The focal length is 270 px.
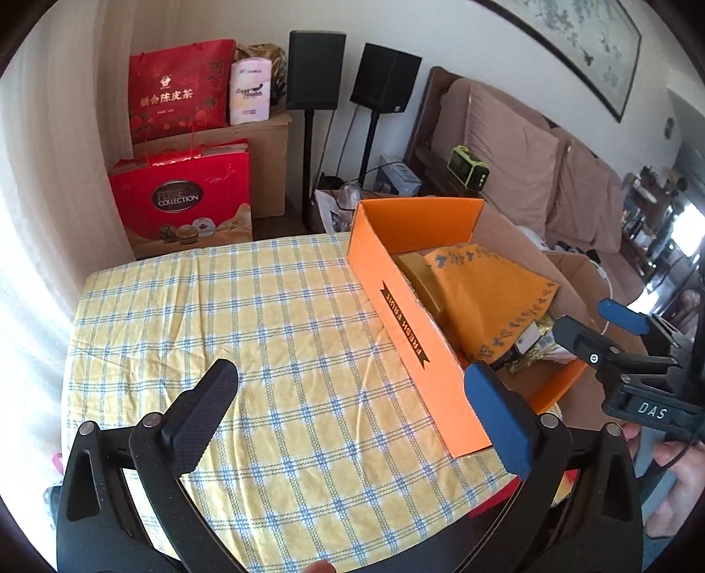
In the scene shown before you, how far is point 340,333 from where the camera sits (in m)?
0.30

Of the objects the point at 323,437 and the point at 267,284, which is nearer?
the point at 323,437

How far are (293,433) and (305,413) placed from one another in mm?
23

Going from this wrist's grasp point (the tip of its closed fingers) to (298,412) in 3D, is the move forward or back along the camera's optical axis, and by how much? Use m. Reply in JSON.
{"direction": "forward", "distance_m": 0.100}

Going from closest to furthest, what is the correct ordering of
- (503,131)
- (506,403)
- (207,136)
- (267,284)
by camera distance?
(506,403) < (267,284) < (207,136) < (503,131)

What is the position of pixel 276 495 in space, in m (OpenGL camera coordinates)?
(-0.062, -0.178, -0.173)

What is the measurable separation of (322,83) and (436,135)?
536 millimetres

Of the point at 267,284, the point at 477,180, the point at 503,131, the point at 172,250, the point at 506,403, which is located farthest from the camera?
the point at 503,131

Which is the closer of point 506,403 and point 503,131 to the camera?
point 506,403

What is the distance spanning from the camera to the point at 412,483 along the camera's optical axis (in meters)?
0.19

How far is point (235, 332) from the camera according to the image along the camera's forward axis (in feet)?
0.90

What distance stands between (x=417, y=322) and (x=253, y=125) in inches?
21.75

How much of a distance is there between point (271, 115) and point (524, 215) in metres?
0.93

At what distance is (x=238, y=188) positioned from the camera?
0.51m

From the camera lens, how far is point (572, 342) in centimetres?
12.1

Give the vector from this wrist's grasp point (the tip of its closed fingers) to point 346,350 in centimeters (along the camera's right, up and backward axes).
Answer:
(-0.4, -3.5, -15.4)

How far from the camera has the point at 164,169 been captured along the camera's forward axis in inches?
15.82

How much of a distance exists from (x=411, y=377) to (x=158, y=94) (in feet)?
2.17

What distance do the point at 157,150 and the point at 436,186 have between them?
0.80 metres

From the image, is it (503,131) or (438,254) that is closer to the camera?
(438,254)

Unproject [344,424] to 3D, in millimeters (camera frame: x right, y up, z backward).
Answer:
(-5, -130, -229)

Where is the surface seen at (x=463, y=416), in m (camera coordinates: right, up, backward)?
(0.093, -0.108, -0.191)

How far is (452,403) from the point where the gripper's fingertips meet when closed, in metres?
0.13

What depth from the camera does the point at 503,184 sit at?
793 mm

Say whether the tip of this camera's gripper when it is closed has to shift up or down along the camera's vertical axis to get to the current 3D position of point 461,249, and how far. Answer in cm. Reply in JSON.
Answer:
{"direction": "up", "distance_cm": 7.5}

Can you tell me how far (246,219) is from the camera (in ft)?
1.87

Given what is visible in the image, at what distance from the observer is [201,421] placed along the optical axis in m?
0.07
